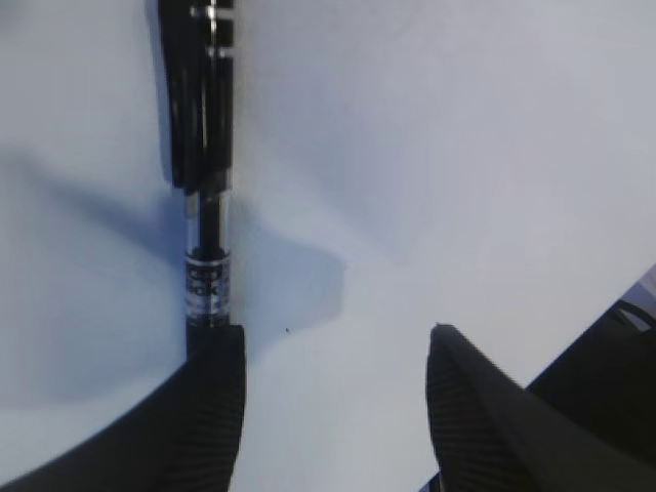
Q: Before grasping the black pen located at <197, 30>, what lateral and vertical alignment move is needed (mm)?
A: 30 to the left; 74 up
Q: What distance along the pointing axis separates the jaws from the black pen located at <197, 30> (mm)? Leave out the unit.
A: 12
